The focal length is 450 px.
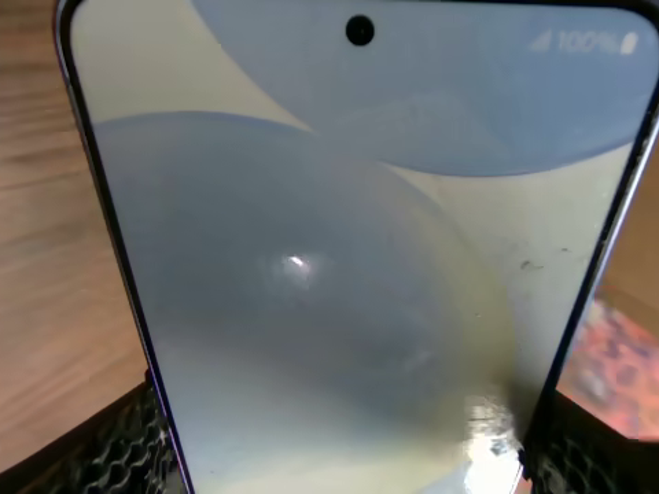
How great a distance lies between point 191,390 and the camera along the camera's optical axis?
8.4cm

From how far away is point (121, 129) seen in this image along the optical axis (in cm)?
6.1

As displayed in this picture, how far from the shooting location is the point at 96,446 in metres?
0.069

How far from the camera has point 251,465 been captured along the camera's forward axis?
9.4 centimetres

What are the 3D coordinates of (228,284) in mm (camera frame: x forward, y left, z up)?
(72, 16, -6)

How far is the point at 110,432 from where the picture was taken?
73 mm

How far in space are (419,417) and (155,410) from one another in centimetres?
5.0

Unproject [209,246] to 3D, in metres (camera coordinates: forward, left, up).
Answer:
(0.069, 0.018, 0.000)

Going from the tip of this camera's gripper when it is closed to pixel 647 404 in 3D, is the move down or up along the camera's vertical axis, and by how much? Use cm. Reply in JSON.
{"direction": "down", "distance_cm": 26.8}

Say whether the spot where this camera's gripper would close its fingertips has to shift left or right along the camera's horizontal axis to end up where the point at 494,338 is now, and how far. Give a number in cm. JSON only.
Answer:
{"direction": "right", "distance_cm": 2.3}

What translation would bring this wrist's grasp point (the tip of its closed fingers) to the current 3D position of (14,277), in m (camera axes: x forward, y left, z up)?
(0.084, 0.127, 0.022)

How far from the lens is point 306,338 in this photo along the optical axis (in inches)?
2.98

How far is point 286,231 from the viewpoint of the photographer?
66 mm

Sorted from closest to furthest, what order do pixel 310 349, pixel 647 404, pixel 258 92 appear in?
pixel 258 92 < pixel 310 349 < pixel 647 404

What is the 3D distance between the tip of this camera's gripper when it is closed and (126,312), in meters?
0.183

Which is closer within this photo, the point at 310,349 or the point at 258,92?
the point at 258,92

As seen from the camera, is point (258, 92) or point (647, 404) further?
point (647, 404)

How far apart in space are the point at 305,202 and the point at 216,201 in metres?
0.013

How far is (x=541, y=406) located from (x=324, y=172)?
63mm

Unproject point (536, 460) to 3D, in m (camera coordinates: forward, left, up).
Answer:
(0.087, -0.042, -0.043)

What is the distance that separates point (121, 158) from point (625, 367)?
990 millimetres

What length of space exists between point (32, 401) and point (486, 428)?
0.784 ft

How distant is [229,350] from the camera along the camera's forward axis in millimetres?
78

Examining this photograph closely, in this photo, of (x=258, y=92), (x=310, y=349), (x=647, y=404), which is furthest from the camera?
(x=647, y=404)

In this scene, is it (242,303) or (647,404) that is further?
(647,404)

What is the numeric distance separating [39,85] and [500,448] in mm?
161

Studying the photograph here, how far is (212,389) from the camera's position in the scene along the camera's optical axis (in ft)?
0.273
